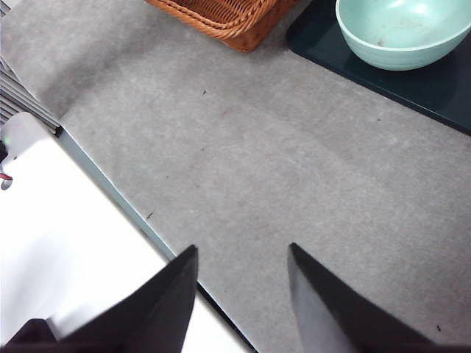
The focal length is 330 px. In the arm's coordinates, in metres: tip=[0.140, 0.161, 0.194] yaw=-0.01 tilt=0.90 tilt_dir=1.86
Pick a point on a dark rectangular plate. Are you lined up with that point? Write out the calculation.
Dark rectangular plate: pixel (436, 90)
Spot straight below the gripper: (315, 305)
Gap right in the picture ≈ 0.128 m
Gap up in the picture ≈ 0.180 m
Picture right, in the arm's axes = (cos(yaw), sin(yaw)) = (cos(-0.01), sin(-0.01)) = (1.000, -0.010)
Picture up, in the arm's axes = (-sin(yaw), cos(yaw)) = (0.010, 1.000)
Move = gap right × picture right + gap up × picture up = 0.128 × (1.000, -0.010) + 0.180 × (0.010, 1.000) = (0.130, 0.179) m
Target = tip + move = (0.140, 0.161) + (0.130, 0.179) = (0.270, 0.340) m
Length of the move = √(0.130² + 0.179²) = 0.221 m
Lined up (within 0.02 m)? 0.221 ≥ 0.02, so no
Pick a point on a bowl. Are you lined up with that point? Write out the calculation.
Bowl: pixel (394, 34)
Spot straight below the gripper: (315, 305)
Gap right in the picture ≈ 0.106 m
Gap up in the picture ≈ 0.255 m
Picture right, in the arm's axes = (cos(yaw), sin(yaw)) = (cos(-0.01), sin(-0.01)) = (1.000, -0.010)
Picture up, in the arm's axes = (-sin(yaw), cos(yaw)) = (0.010, 1.000)
Move = gap right × picture right + gap up × picture up = 0.106 × (1.000, -0.010) + 0.255 × (0.010, 1.000) = (0.109, 0.254) m
Target = tip + move = (0.140, 0.161) + (0.109, 0.254) = (0.249, 0.415) m
Length of the move = √(0.109² + 0.254²) = 0.276 m
Lined up (within 0.02 m)? 0.276 ≥ 0.02, so no
